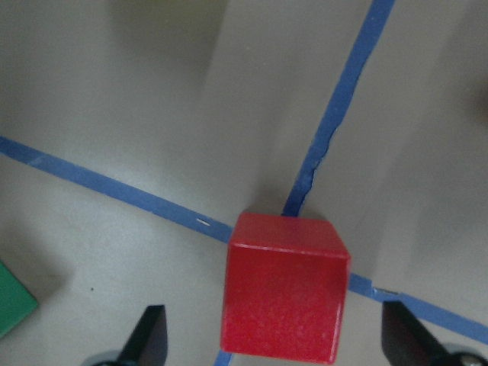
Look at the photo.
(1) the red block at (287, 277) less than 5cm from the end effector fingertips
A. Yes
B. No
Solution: A
